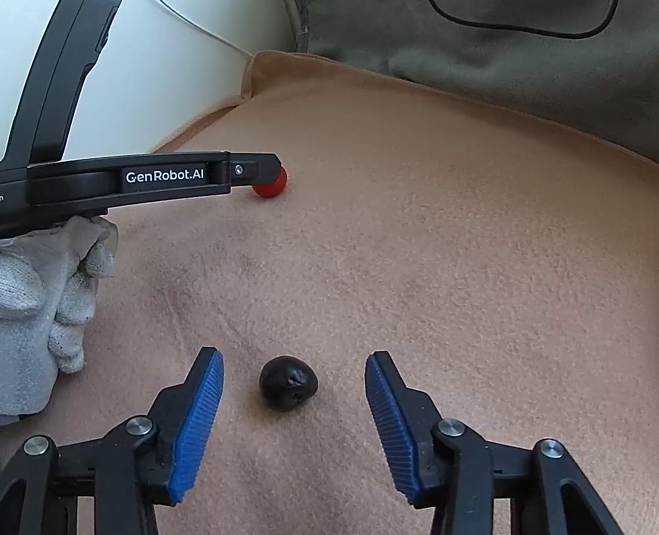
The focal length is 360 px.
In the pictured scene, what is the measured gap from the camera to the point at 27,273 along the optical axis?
0.333 feet

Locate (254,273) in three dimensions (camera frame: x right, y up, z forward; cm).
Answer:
(-4.2, -0.3, 19.9)

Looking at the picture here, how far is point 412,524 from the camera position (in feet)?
0.34

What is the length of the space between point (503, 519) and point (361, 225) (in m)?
0.17

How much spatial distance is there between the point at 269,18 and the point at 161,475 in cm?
44.0

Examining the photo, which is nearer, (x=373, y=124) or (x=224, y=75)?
(x=373, y=124)

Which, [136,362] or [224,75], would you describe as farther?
[224,75]

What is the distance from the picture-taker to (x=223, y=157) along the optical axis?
141 mm

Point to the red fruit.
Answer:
[274,187]

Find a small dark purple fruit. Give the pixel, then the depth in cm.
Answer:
[288, 382], 13.6 cm

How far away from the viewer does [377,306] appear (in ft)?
0.57

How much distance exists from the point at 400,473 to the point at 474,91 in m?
0.30

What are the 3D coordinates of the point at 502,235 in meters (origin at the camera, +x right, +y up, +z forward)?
(0.101, 0.019, 0.191)

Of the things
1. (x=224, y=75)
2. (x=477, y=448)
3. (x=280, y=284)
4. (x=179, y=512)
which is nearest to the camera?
(x=477, y=448)

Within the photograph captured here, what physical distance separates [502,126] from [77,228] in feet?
1.00

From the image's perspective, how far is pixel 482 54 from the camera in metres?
0.24

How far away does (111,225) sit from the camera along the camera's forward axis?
0.15 m

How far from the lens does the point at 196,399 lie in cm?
8.6

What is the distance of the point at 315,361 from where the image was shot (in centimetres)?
15.8
